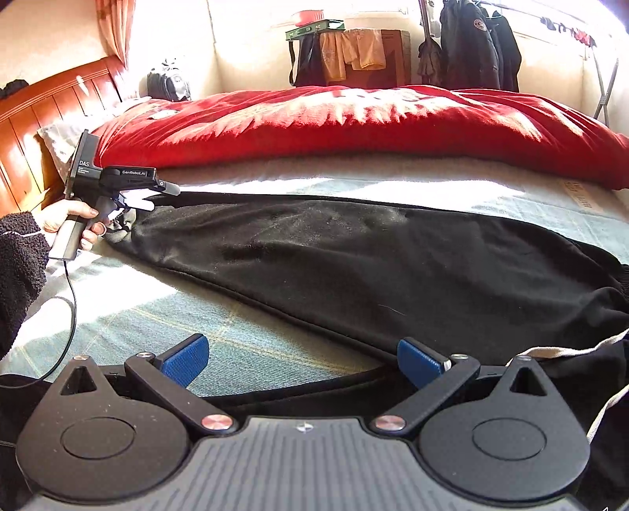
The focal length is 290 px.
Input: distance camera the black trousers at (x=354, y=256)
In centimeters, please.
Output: About 32.5 cm
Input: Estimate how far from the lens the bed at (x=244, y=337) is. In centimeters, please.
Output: About 25.6 cm
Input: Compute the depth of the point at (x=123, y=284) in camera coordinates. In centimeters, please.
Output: About 34.8 cm
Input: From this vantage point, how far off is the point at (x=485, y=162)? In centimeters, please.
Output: About 48.4 cm
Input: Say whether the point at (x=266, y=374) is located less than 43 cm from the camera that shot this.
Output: Yes
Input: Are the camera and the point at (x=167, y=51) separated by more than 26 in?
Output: Yes
